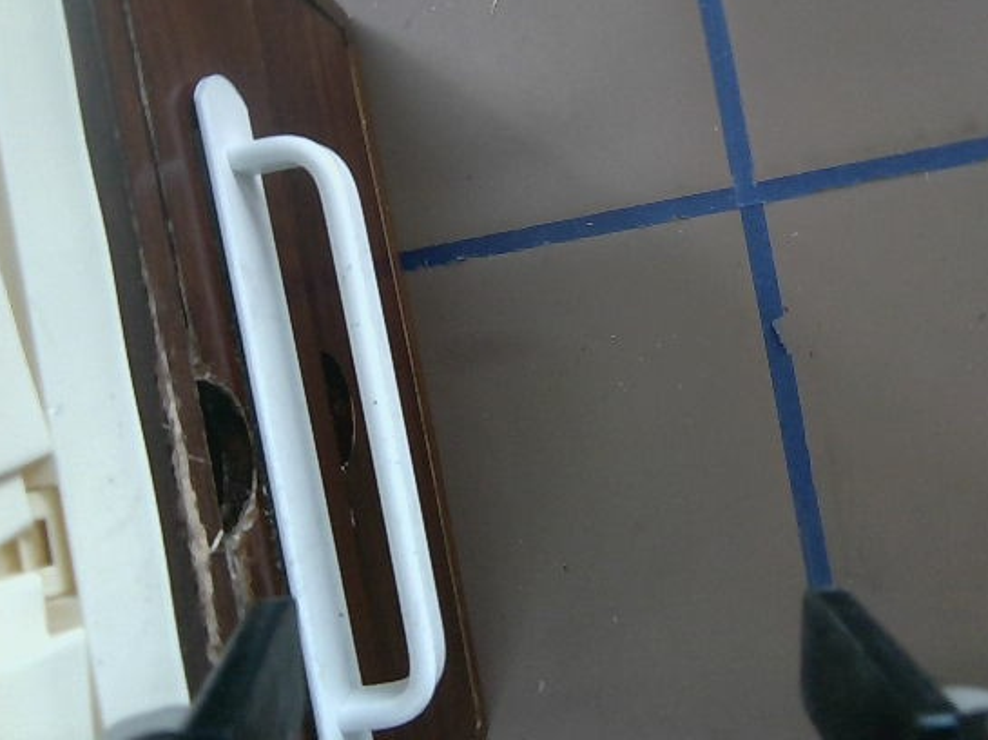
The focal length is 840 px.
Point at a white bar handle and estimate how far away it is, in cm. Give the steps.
Pixel: (352, 708)
Edge pixels: (255, 413), (396, 386)
Span in the image = √((396 - 255)² + (413 - 386)²) = 144 px
Physical span ≈ 3.8 cm
Depth = focal length · physical span / span in the image = 840 · 3.8 / 144 = 22.2 cm
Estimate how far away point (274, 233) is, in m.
0.265
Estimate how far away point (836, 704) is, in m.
0.132
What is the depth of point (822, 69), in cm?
35.6
